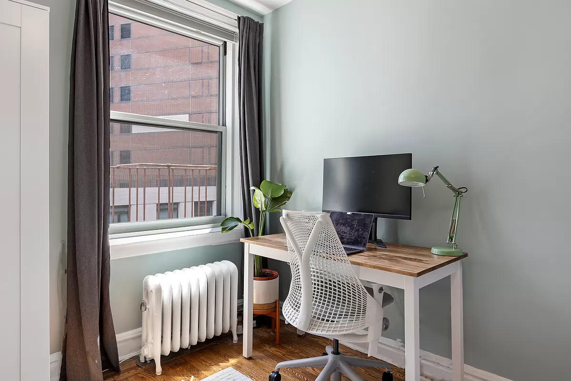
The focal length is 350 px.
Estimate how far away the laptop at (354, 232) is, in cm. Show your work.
Opposite edges: (329, 216), (373, 216)
Real span ~ 25.8 cm
Apparent span = 373 - 329 = 44 px
Distance = focal length * real span / apparent span = 350 * 25.8 / 44 = 205.2 cm
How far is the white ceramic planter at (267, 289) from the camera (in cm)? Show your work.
Opposite edges: (265, 269), (265, 304)
Real span ~ 25.3 cm
Apparent span = 304 - 269 = 35 px
Distance = focal length * real span / apparent span = 350 * 25.3 / 35 = 253.0 cm
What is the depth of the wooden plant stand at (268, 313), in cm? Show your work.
Opposite edges: (277, 299), (278, 344)
Real span ~ 32.9 cm
Apparent span = sqrt((278 - 277)**2 + (344 - 299)**2) = 45 px
Distance = focal length * real span / apparent span = 350 * 32.9 / 45 = 255.9 cm
